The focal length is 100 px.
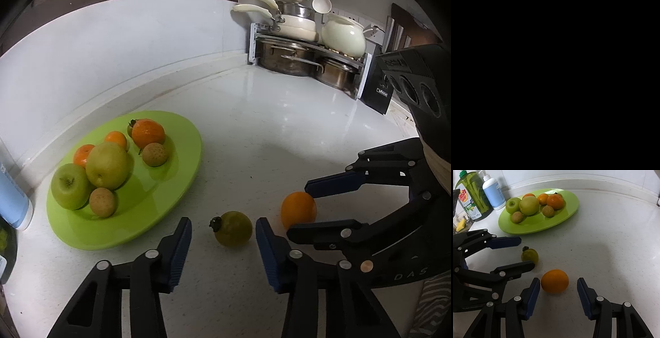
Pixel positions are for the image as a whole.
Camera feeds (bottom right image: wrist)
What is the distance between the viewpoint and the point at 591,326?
95 mm

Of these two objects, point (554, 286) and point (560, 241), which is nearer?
point (554, 286)

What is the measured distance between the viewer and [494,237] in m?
0.130

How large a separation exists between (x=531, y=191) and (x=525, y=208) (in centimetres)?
18.5

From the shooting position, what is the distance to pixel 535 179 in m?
0.285

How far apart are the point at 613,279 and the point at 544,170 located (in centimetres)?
38.3

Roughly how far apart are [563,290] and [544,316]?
0.151ft

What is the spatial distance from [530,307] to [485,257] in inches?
7.20

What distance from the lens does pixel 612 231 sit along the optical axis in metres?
0.175

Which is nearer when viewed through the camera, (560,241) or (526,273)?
(526,273)

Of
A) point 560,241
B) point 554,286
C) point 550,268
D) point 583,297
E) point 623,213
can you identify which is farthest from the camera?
point 623,213

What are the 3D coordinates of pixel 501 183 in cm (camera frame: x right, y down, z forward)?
(-23.1, -29.3, 28.3)

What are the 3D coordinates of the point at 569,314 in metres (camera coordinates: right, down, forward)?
(0.017, 0.080, 0.109)

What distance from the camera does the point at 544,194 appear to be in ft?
0.748

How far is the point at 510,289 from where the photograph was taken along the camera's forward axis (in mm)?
137

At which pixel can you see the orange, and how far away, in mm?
(554, 280), 111 mm

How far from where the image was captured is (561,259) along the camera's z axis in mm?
156

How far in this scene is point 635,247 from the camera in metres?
0.146
